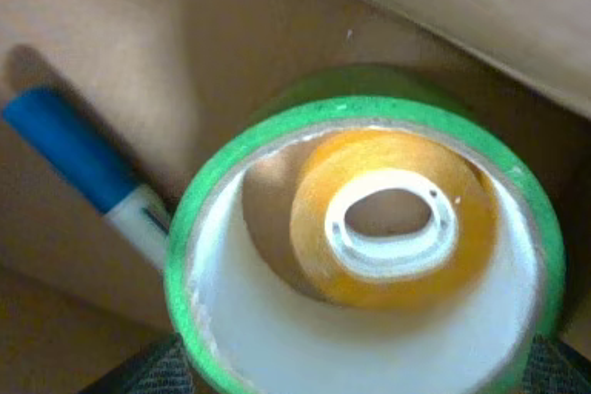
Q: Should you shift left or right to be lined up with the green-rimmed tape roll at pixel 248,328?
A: Pretty sure it's left.
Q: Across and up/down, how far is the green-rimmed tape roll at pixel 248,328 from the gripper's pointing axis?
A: Move 31 mm left and 25 mm down.
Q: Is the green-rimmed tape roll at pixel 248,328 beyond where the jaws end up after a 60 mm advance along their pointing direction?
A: No.
